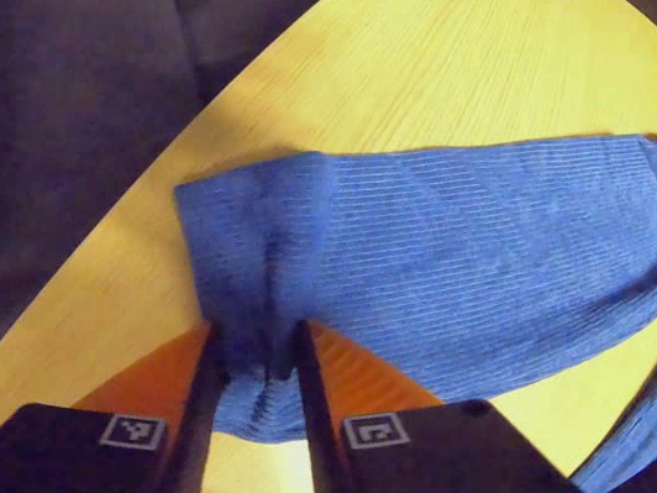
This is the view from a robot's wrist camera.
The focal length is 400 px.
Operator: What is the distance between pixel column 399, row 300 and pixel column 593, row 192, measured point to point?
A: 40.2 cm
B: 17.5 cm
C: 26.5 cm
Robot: B
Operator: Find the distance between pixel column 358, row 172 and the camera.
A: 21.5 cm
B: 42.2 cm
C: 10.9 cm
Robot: A
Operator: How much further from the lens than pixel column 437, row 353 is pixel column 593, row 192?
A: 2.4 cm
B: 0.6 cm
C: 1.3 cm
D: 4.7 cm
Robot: D
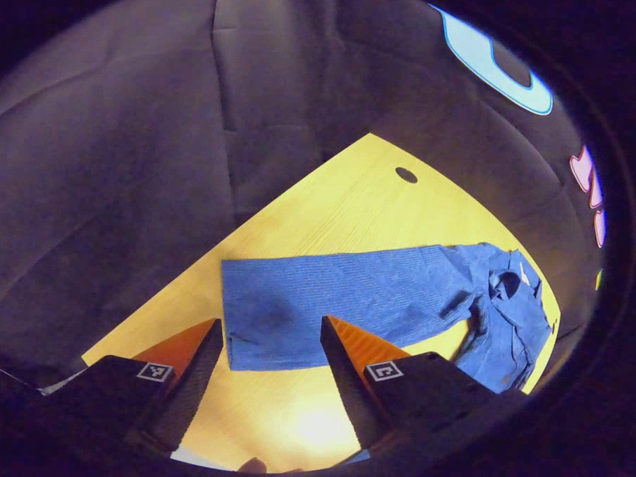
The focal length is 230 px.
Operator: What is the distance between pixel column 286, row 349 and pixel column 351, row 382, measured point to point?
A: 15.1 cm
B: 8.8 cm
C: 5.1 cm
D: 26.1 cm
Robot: A
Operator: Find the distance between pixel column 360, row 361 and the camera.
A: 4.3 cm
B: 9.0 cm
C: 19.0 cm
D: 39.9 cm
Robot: B
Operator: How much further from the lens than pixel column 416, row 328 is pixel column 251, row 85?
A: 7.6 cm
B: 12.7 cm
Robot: B
